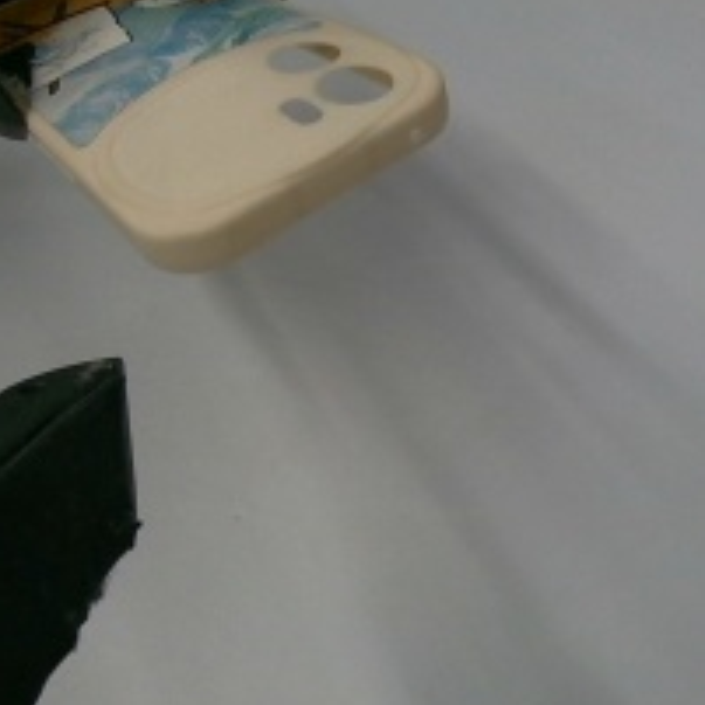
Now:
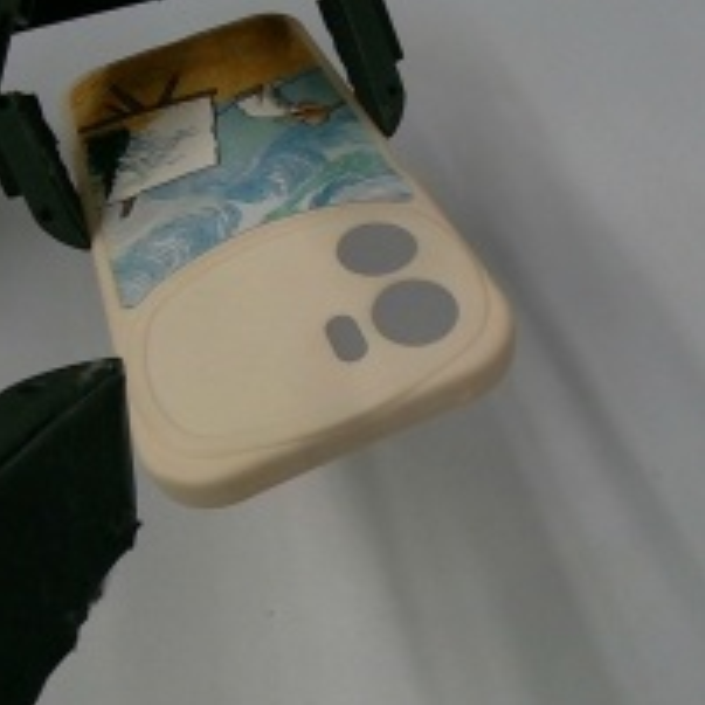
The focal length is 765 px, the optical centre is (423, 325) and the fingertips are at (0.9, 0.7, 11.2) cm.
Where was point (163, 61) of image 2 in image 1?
out of view
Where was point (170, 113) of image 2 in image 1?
[68, 24]
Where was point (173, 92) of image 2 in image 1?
[66, 11]
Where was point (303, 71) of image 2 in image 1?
out of view
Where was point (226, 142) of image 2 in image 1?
[133, 26]
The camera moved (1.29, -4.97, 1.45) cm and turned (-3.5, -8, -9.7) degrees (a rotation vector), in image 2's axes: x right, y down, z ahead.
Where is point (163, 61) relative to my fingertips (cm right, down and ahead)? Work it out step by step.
Match in image 1: out of view, so can't triangulate
Depth ≈ 23.2 cm
Right of the camera = (x - centre x) * depth / focal length = (163 - 423) * 23.2 / 765 = -7.9 cm
Down from the camera = (y - centre y) * depth / focal length = (61 - 325) * 23.2 / 765 = -8.0 cm
Offset = (right, down, depth) - fingertips = (-7.9, -8.0, 23.2) - (0.9, 0.7, 11.2) = (-8.8, -8.7, 12.0) cm
Between the fingers? no
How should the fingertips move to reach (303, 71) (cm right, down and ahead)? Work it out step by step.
Match in image 1: out of view, so can't triangulate
Depth ≈ 21.9 cm
Right of the camera = (x - centre x) * depth / focal length = (303 - 423) * 21.9 / 765 = -3.4 cm
Down from the camera = (y - centre y) * depth / focal length = (71 - 325) * 21.9 / 765 = -7.3 cm
Offset = (right, down, depth) - fingertips = (-3.4, -7.3, 21.9) - (0.9, 0.7, 11.2) = (-4.3, -8.0, 10.7) cm
Between the fingers? no
